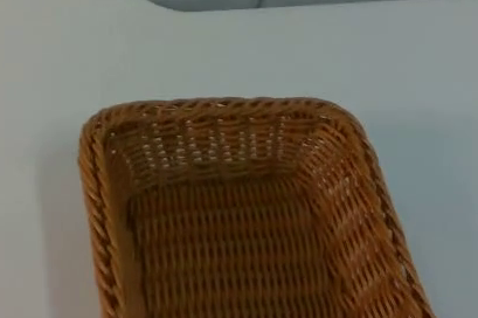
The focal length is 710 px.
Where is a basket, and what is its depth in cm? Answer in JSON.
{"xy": [243, 221], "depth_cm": 49.1}
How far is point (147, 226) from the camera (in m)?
0.475
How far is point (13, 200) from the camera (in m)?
0.480
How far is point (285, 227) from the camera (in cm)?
49.4
